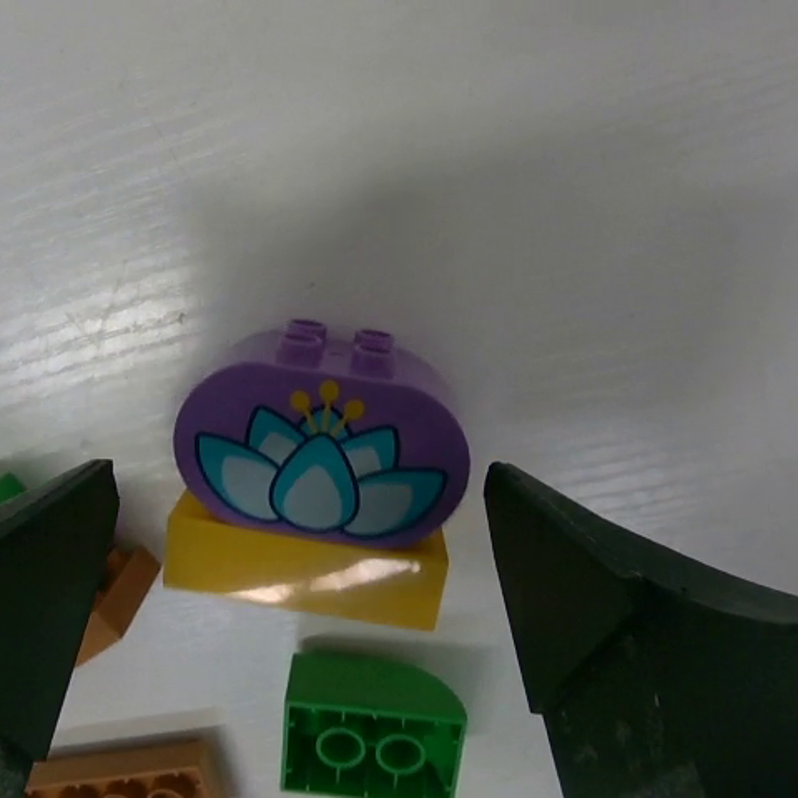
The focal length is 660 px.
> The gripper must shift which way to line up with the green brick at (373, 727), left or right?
right
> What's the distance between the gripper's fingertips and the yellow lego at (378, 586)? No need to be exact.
3 centimetres
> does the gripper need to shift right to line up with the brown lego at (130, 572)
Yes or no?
no
